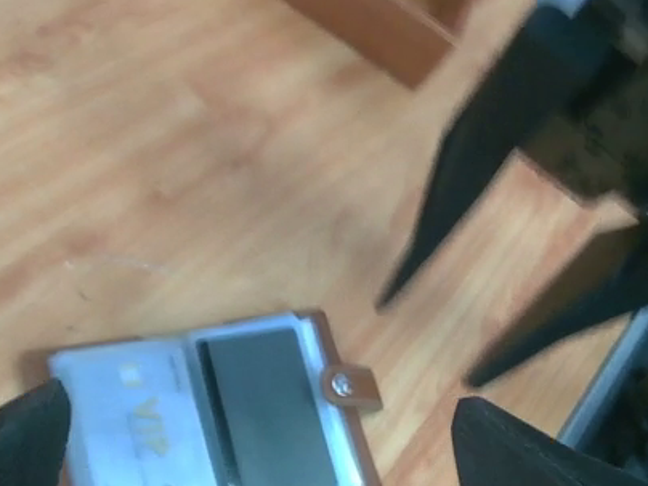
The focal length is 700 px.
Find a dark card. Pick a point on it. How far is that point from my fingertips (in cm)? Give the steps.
Where the fingertips would meet: pixel (264, 409), depth ≈ 14.9 cm
Dark card: pixel (265, 422), depth ≈ 33.5 cm
Forward = object depth − fingertip depth = 33.5 − 14.9 = 18.6 cm
Right of the fingertips ≈ 0.0 cm
Down from the fingertips ≈ 3.0 cm
Straight-line distance = √(forward² + right² + down²) = √(18.6² + 0.0² + 3.0²) = 18.8 cm
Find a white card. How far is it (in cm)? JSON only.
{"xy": [129, 445], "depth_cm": 30.7}
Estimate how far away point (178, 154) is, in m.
0.389
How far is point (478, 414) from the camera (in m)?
0.139
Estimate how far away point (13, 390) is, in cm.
31.0
